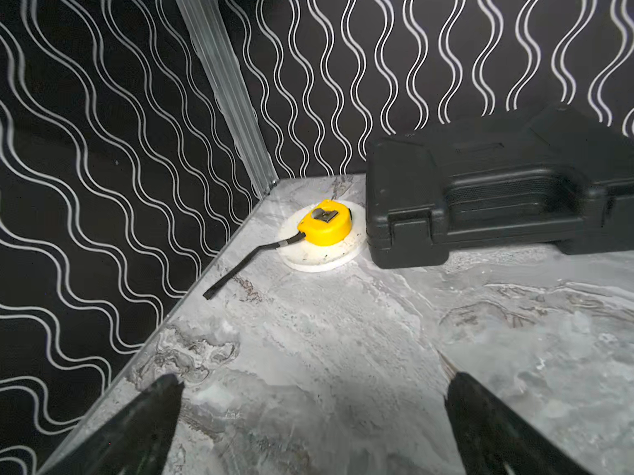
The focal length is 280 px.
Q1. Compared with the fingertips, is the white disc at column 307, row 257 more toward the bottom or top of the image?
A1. The white disc at column 307, row 257 is nearer the top of the image than the fingertips.

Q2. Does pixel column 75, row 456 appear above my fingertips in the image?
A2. No.

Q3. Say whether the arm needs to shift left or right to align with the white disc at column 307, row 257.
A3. The white disc at column 307, row 257? left.

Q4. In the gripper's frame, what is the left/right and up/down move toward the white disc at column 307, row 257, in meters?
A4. It's 0.010 meters left and 0.075 meters down.

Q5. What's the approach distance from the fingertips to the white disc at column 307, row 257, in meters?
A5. That'd be 0.208 meters.

